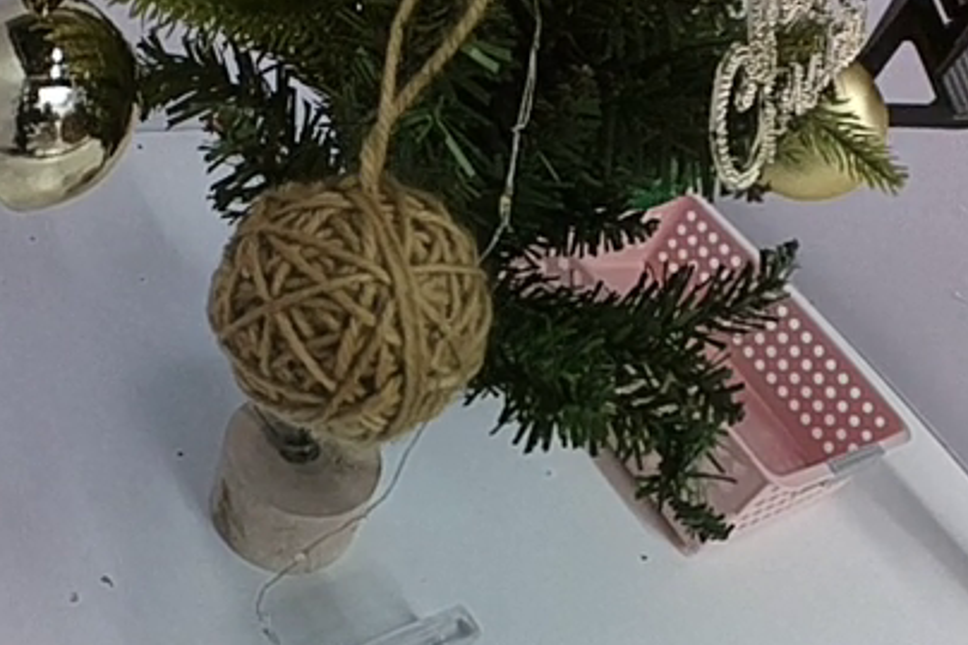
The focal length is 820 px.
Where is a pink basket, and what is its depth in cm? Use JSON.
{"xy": [813, 411], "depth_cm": 61.4}
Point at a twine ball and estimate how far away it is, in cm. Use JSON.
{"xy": [351, 296], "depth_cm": 13.8}
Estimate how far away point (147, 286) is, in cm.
45.6
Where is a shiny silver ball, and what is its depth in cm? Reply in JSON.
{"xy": [32, 92], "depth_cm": 15.2}
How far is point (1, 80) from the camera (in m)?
0.148
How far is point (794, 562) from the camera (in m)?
0.532
